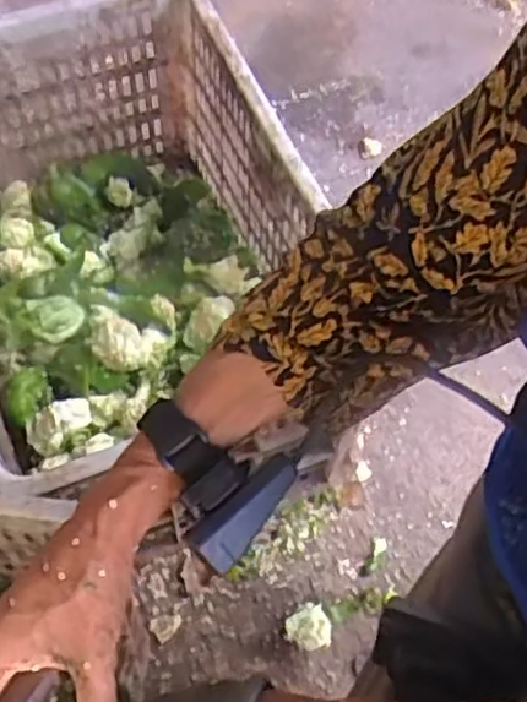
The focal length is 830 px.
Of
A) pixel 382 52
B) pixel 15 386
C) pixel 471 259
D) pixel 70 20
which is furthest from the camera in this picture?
pixel 382 52

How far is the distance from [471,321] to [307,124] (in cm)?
91.3

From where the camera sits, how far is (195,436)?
447 mm

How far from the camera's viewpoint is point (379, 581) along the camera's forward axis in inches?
35.73

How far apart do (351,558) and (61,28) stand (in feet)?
2.304

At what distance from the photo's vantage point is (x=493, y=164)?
0.344 m

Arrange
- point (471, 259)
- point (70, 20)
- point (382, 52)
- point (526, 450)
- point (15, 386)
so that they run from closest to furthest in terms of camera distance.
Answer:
1. point (471, 259)
2. point (526, 450)
3. point (15, 386)
4. point (70, 20)
5. point (382, 52)

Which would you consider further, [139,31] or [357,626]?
[139,31]

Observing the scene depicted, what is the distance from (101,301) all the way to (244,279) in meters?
0.156

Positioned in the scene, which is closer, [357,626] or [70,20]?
[357,626]

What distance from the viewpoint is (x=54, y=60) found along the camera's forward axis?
102.2cm

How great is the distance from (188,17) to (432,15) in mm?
636

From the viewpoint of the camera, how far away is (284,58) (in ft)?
4.998

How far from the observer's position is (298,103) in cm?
130.7

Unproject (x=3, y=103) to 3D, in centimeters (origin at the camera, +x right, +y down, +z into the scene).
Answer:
(-33.1, -31.4, 105.1)

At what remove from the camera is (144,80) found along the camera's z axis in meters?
1.099

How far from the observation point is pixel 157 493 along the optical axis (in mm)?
443

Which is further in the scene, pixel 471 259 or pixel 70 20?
pixel 70 20

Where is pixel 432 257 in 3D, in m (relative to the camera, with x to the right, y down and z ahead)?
(0.080, -0.044, 0.397)

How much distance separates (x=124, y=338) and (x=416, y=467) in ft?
1.250

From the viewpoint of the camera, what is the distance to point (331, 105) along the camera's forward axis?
133.3 cm

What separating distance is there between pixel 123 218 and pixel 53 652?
2.361ft

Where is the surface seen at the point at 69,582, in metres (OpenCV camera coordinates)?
(-0.101, 0.121, 0.429)
